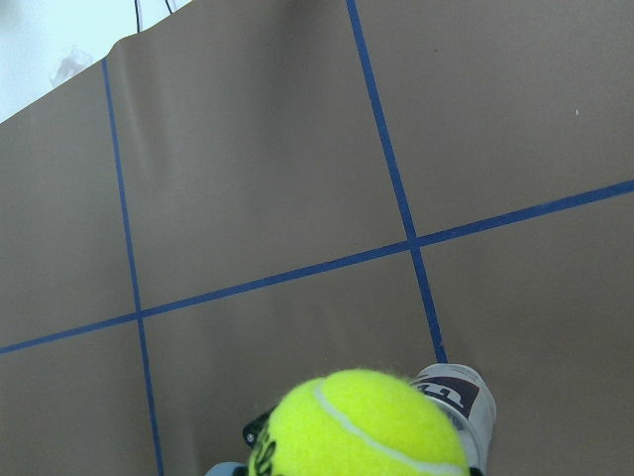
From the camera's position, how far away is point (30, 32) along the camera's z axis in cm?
105.7

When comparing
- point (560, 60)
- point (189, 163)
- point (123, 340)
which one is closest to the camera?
point (560, 60)

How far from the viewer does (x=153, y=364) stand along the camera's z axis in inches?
24.66

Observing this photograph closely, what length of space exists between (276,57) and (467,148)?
0.851 feet

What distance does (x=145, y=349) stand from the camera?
63.5 centimetres

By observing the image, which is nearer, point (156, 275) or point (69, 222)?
point (156, 275)

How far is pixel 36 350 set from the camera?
743mm

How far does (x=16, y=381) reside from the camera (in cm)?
76.4

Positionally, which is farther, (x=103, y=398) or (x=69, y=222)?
(x=69, y=222)

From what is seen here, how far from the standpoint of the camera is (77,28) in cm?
97.3

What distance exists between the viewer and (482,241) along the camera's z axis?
1.443 ft

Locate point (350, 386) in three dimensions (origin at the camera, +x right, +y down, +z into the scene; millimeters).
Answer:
(11, 48, 148)

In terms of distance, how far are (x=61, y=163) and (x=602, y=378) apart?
77.9 cm

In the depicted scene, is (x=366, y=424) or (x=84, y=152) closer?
(x=366, y=424)

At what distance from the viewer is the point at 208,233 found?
0.593 meters

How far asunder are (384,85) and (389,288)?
0.711 feet

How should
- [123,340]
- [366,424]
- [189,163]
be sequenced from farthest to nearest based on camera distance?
[123,340], [189,163], [366,424]

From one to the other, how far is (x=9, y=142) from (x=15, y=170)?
56 millimetres

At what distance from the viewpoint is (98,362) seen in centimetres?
67.6

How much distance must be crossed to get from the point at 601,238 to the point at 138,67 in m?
0.625

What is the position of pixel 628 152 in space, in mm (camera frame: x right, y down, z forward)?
(266, -72, 389)

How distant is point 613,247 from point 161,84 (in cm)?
57.9

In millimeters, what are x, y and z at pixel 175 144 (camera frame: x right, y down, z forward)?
(-193, -126, 625)
